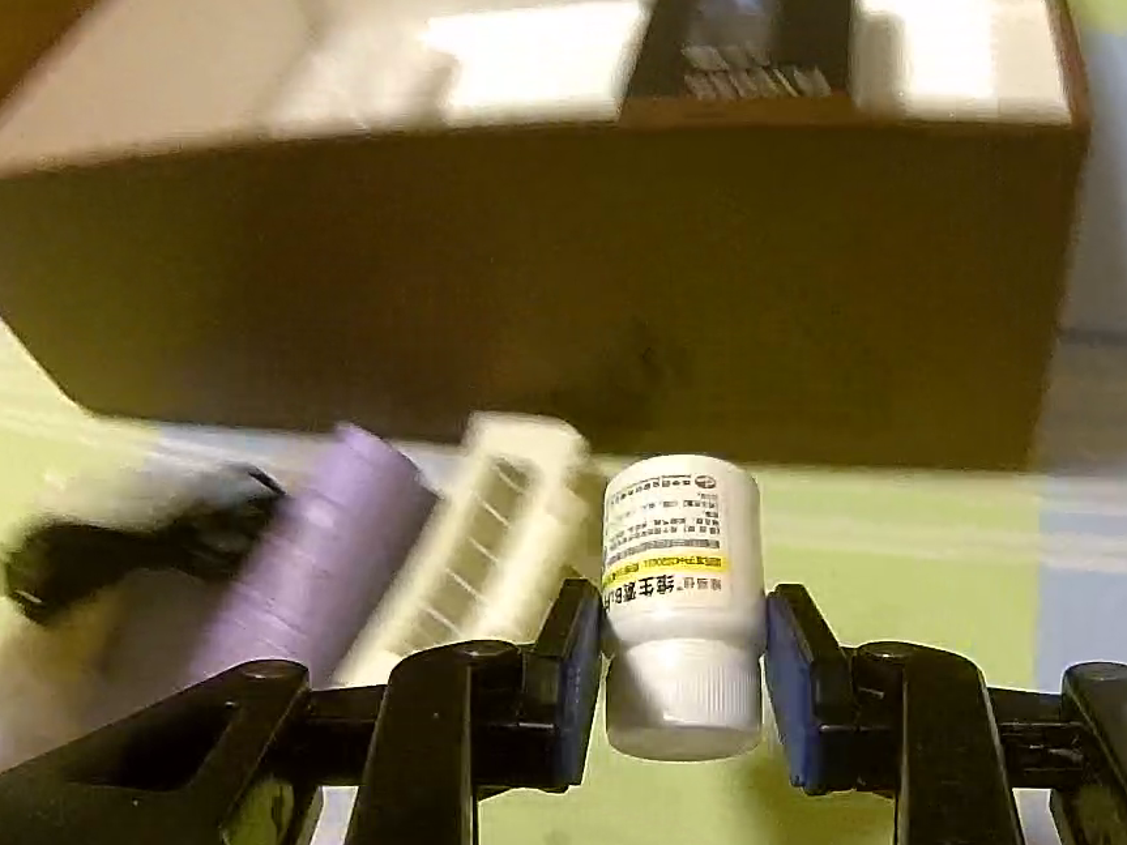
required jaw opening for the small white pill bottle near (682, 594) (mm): 22
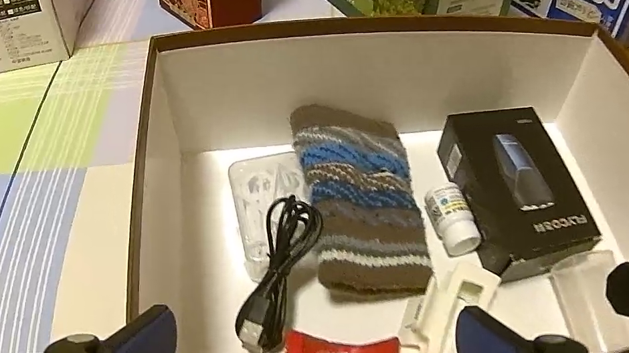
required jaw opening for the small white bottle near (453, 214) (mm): 28
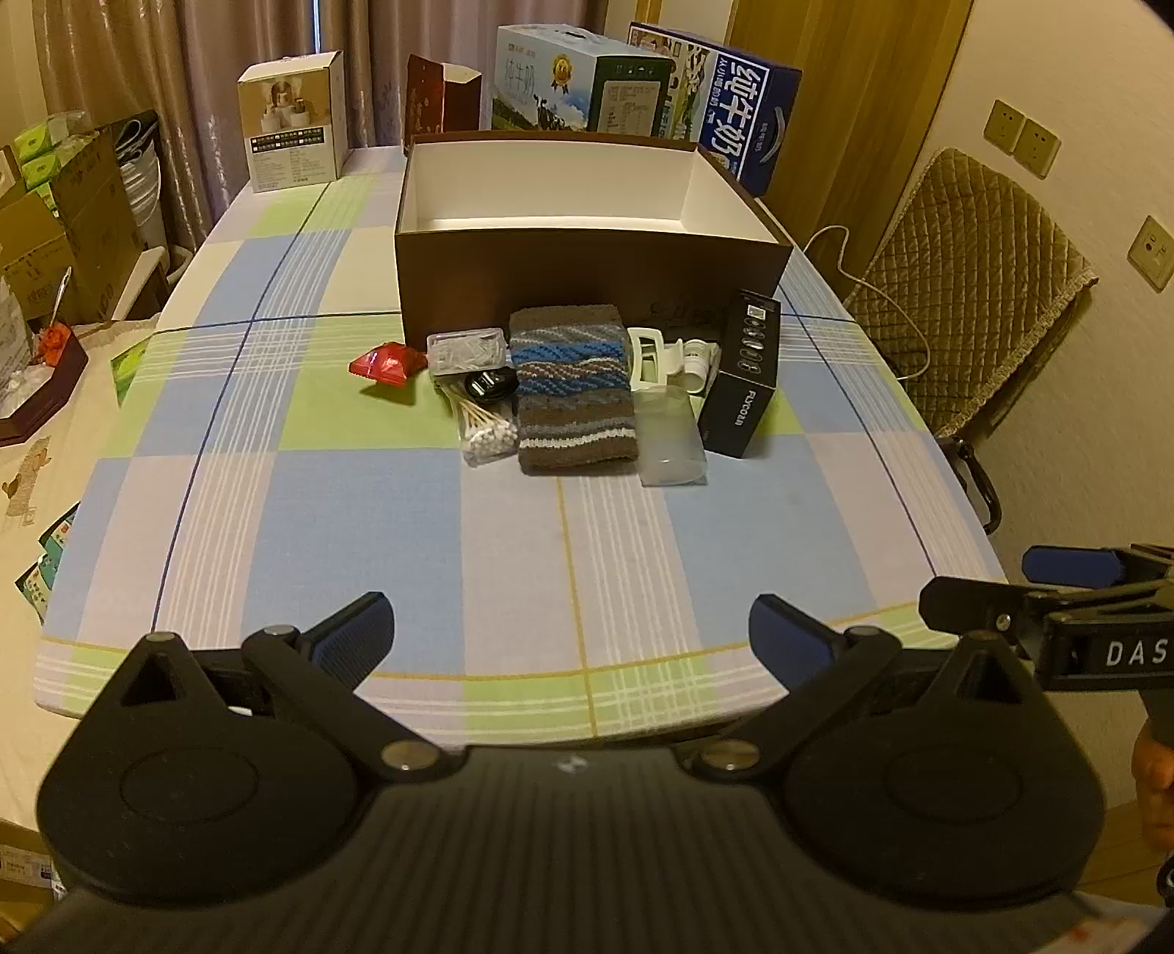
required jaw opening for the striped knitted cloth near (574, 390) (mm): 84
